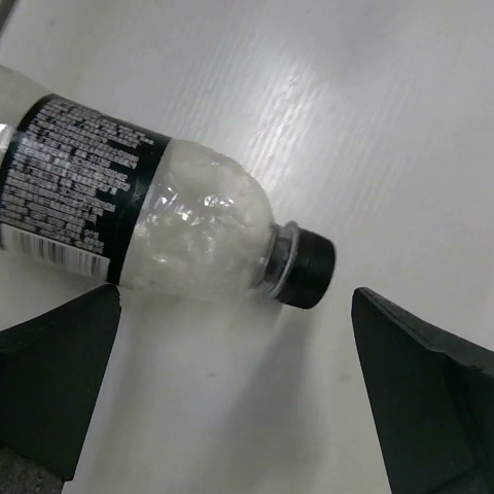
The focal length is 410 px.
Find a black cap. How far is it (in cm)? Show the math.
Location: (305, 287)
Edge pixels: (296, 305), (321, 237)
Apparent span = sqrt((321 - 296)^2 + (305 - 237)^2) = 72 px
Real span ≈ 2.8 cm
Depth = focal length * real span / apparent span = 410 * 2.8 / 72 = 15.9 cm
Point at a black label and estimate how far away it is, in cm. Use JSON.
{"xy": [78, 167], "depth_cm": 12.1}
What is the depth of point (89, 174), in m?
0.121
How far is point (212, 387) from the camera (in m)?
0.177
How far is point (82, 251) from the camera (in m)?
0.127
